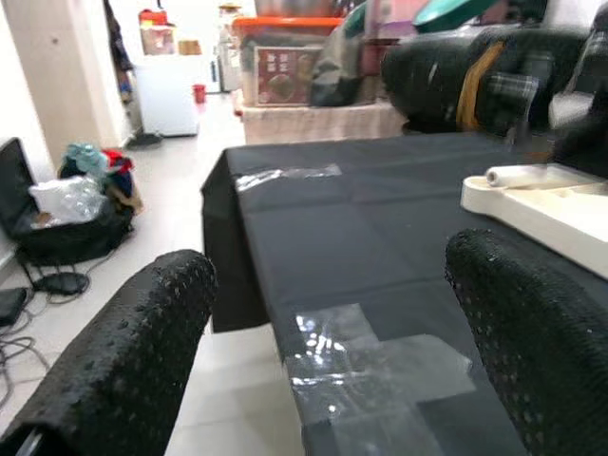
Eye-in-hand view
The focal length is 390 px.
Work out how far pixel column 342, row 432 is from the camera's viewpoint. Round it. -> 21 centimetres
I need to know if pixel column 383, row 409 is closer than 40 centimetres to the camera. (yes/no) -> Yes
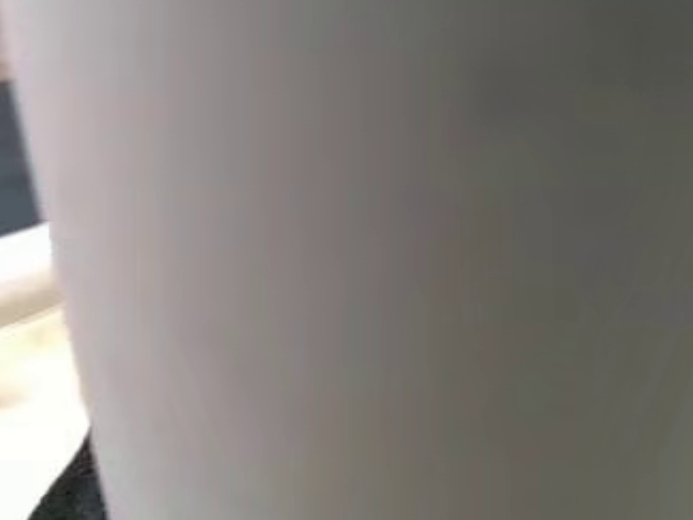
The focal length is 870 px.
Work out how far the leg @ column 476, row 271 is from the camera's viewpoint. Round it. -> 5 centimetres
I need to know if pixel column 621, row 222 is closer than 8 centimetres to the camera. (yes/no) -> Yes
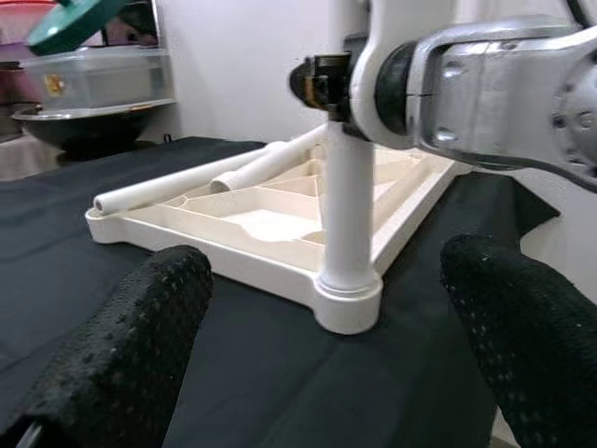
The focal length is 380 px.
Work out how far the upright table leg @ column 346, row 215 is from the camera's viewpoint. Round it. -> 27 centimetres
I need to know if pixel column 33, row 51 is closer than 200 centimetres to the camera. (yes/no) -> Yes
